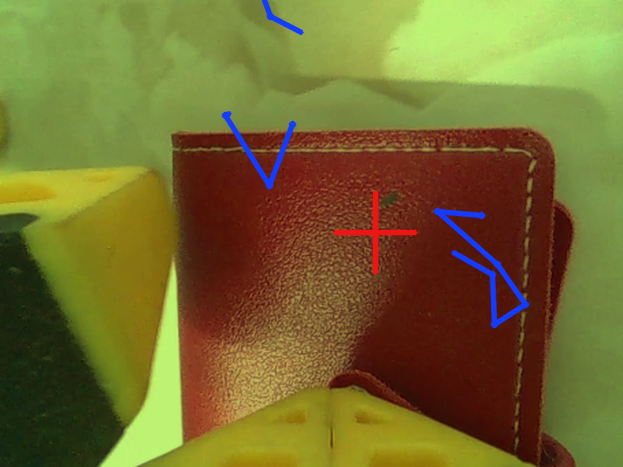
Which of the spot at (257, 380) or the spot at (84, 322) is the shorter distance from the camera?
The spot at (84, 322)

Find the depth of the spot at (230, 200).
10.0 centimeters

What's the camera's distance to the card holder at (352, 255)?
9.0 centimeters

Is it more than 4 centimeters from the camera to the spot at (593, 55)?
Yes

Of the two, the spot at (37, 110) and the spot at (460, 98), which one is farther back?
The spot at (37, 110)

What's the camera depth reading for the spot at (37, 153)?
15.7 centimeters

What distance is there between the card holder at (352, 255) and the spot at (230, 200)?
2.6 centimeters

